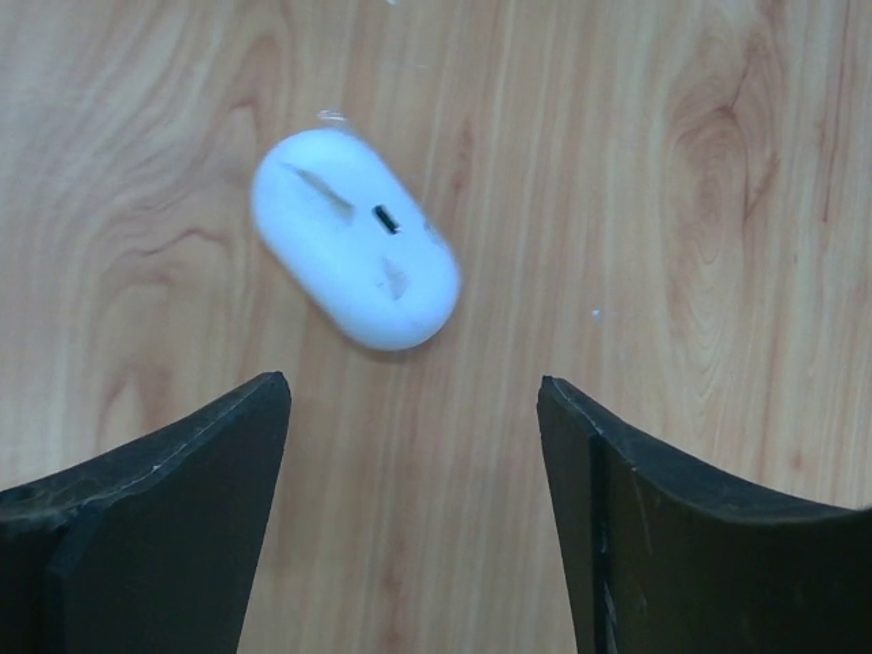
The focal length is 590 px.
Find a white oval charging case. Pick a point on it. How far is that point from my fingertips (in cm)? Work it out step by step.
Where the fingertips would meet: at (412, 394), depth ~ 14.9 cm
White oval charging case: at (359, 245), depth ~ 15.5 cm
Ahead = object depth - fingertip depth = 15.5 - 14.9 = 0.6 cm
Right of the fingertips ~ -1.4 cm
Down from the fingertips ~ -3.9 cm
Distance = sqrt(ahead**2 + right**2 + down**2) = sqrt(0.6**2 + (-1.4)**2 + (-3.9)**2) = 4.2 cm
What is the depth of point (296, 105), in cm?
17.5
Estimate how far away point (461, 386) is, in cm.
19.0
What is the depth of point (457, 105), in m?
0.19
